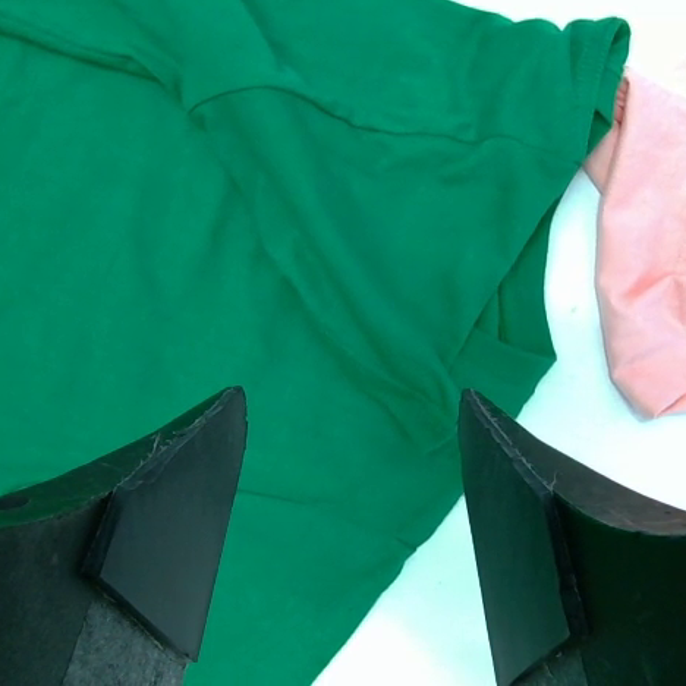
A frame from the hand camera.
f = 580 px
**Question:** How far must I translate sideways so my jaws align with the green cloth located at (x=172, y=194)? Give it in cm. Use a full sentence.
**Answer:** Measured left/right from the fingertips, the green cloth located at (x=172, y=194) sits 9.0 centimeters to the left.

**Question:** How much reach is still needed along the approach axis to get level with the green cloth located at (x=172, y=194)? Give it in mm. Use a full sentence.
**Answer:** The forward offset of the green cloth located at (x=172, y=194) from the gripper's fingertips along the gripper's pointing direction is 141 millimeters.

